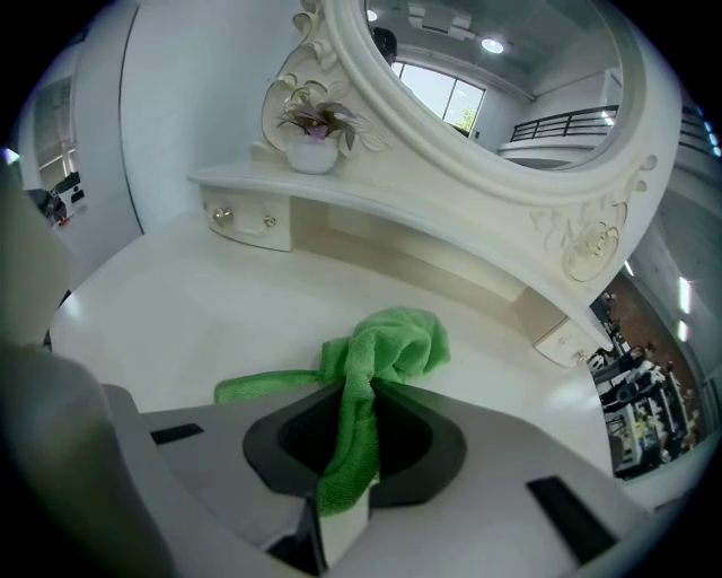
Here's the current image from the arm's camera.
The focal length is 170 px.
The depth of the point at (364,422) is 9 centimeters.
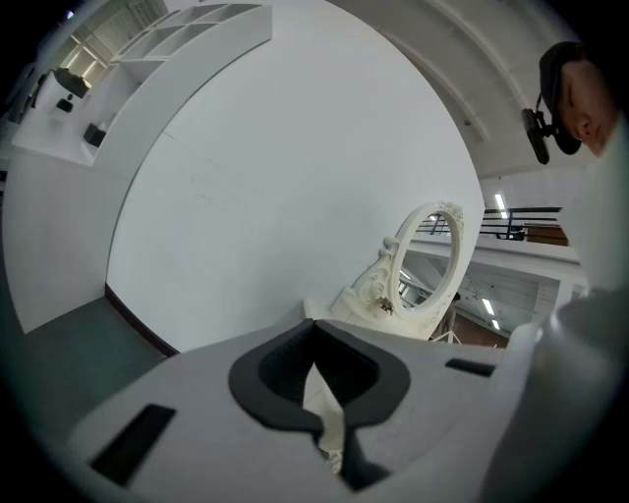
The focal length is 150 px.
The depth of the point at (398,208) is 64 centimeters.
